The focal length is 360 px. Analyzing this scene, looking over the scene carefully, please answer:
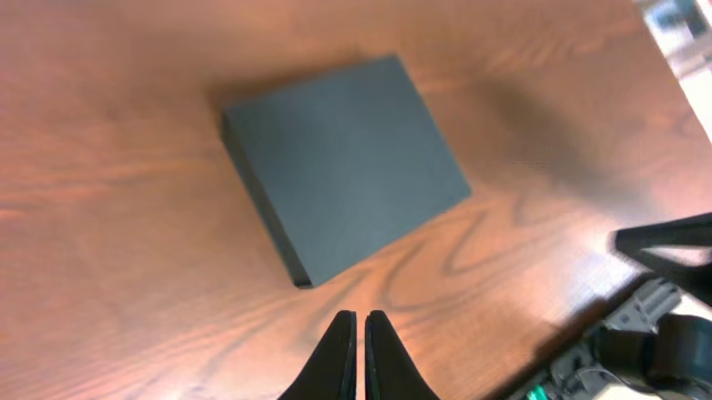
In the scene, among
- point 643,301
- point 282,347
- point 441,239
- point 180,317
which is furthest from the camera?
point 643,301

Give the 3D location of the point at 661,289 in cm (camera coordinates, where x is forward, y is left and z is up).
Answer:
(53.6, -45.4, -13.2)

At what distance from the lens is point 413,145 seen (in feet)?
1.241

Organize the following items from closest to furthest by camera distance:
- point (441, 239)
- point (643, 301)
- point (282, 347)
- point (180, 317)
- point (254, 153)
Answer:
point (254, 153) → point (180, 317) → point (282, 347) → point (441, 239) → point (643, 301)

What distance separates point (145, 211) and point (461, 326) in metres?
0.378

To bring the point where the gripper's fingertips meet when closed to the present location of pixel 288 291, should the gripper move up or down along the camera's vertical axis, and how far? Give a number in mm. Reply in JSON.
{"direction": "down", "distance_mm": 63}

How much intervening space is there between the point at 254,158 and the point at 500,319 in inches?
14.46

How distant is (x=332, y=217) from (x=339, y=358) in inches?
10.39

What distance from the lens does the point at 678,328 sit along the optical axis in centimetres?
38.2

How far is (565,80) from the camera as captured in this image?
62.5 cm

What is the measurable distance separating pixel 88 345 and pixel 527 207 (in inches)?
21.42

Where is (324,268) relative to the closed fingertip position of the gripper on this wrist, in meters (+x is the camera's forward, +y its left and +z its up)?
(0.223, 0.029, -0.025)

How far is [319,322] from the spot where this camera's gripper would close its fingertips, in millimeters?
311

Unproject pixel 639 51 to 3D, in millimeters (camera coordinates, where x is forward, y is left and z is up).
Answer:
(728, -572, 306)

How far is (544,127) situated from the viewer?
57.9 centimetres

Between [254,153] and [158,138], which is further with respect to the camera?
[158,138]

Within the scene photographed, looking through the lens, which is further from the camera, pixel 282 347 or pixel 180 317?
pixel 282 347

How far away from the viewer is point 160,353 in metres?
0.332

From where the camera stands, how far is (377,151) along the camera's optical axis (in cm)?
36.2

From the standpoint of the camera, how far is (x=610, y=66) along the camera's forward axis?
0.683m

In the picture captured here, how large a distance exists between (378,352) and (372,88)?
1.119 ft

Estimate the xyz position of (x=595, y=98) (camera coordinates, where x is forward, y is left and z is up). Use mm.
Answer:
(643, -426, 186)

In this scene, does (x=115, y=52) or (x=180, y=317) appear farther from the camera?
(x=115, y=52)

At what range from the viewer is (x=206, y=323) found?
0.351 m

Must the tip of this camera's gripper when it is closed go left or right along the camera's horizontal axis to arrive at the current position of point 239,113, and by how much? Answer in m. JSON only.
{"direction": "left", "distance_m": 0.106}

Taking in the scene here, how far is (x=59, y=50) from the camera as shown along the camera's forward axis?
0.361 m

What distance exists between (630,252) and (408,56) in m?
0.377
